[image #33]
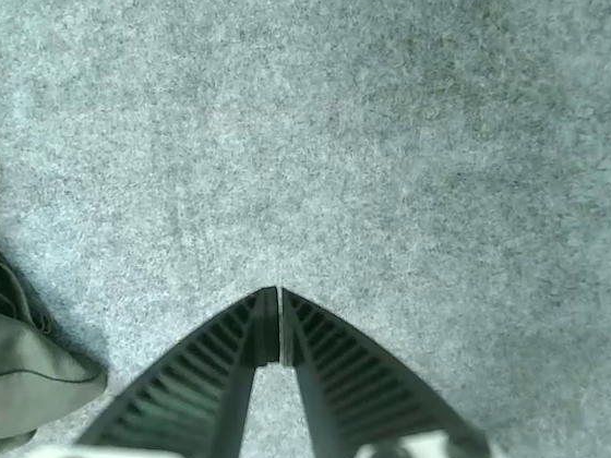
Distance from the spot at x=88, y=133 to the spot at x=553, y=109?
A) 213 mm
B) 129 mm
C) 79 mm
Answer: A
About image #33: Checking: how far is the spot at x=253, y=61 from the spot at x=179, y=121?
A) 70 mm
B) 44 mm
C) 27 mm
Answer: B
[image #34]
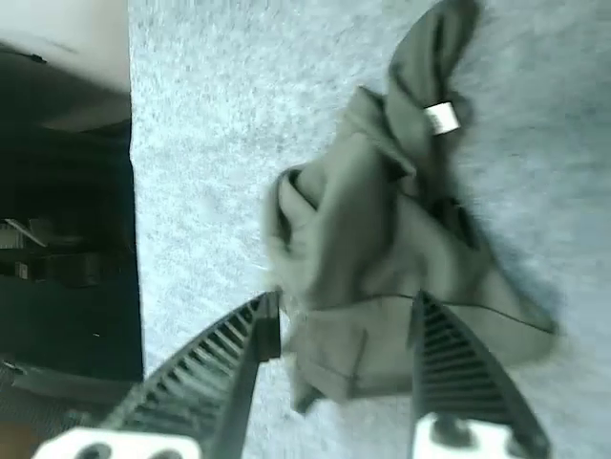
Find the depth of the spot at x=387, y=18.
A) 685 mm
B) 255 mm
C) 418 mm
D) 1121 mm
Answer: B
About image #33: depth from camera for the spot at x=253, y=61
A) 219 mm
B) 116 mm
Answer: A
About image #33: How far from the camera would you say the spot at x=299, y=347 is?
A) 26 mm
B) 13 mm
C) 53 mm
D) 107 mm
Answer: D
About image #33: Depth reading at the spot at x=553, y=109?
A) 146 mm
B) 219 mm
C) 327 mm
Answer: B
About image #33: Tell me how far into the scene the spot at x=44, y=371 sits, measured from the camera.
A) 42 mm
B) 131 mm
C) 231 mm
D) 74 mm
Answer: C
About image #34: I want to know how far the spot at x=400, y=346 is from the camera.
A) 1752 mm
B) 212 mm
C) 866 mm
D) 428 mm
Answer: B
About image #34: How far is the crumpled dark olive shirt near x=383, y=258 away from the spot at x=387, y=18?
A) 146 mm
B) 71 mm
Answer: A
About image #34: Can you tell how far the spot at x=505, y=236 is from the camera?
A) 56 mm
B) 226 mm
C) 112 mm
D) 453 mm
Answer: B
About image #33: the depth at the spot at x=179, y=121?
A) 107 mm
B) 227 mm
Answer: B
